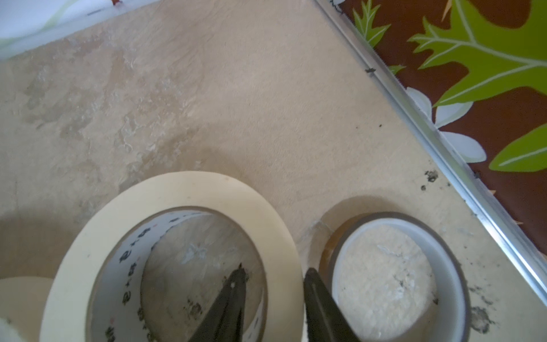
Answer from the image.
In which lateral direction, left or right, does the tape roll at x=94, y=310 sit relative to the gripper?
Pretty sure it's left.

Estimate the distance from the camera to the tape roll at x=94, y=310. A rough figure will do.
Estimated at 9 cm.

